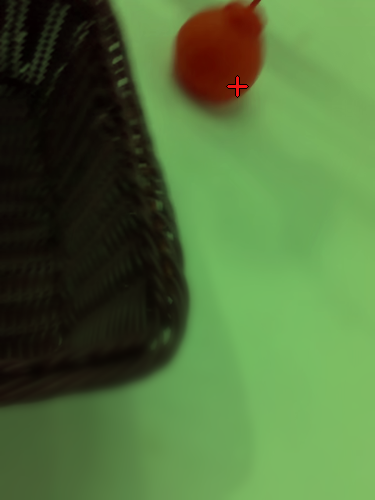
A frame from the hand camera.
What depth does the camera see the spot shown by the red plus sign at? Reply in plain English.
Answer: The spot shown by the red plus sign sits about 13.5 in away.
